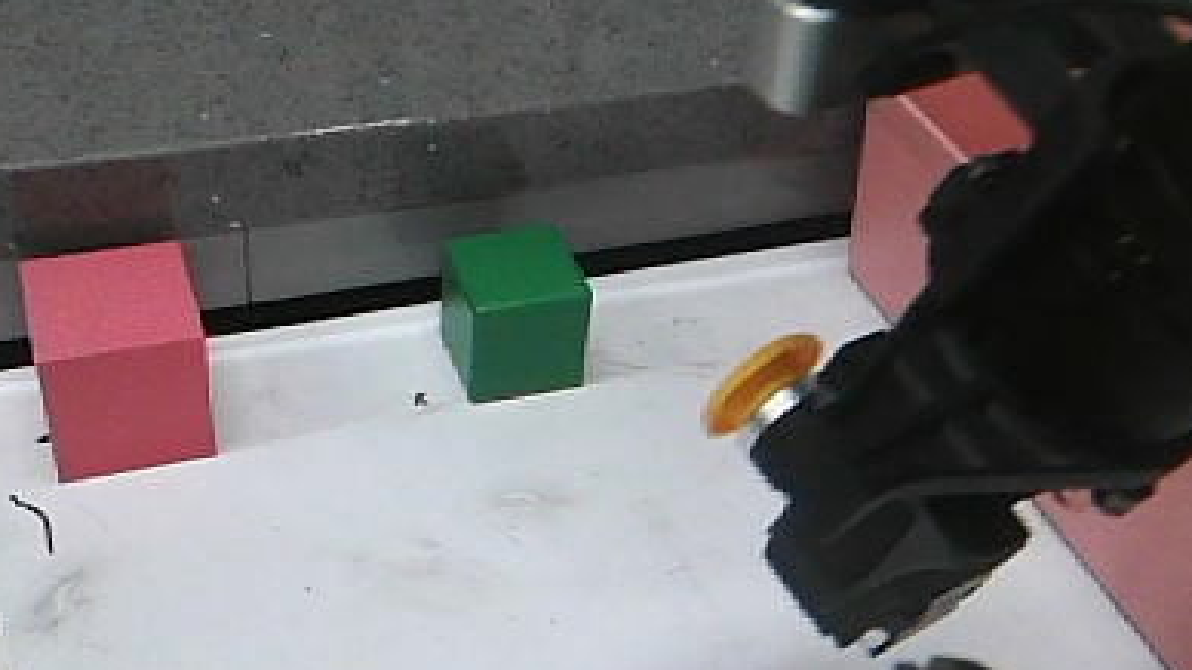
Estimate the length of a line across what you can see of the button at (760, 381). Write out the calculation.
Actual size ≈ 3.5 cm
Edges: (705, 429), (814, 335)
Size in the image = √((814 - 705)² + (429 - 335)²) = 144 px
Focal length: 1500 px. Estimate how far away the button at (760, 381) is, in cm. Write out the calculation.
Distance from the camera = focal length × actual size / size in the image = 1500 × 3.5 / 144 = 36.5 cm
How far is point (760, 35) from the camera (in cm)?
31.4
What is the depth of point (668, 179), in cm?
64.9
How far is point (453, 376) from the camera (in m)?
0.62
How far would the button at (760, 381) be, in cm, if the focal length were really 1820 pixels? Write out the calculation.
Distance from the camera = focal length × actual size / size in the image = 1820 × 3.5 / 144 = 44.2 cm
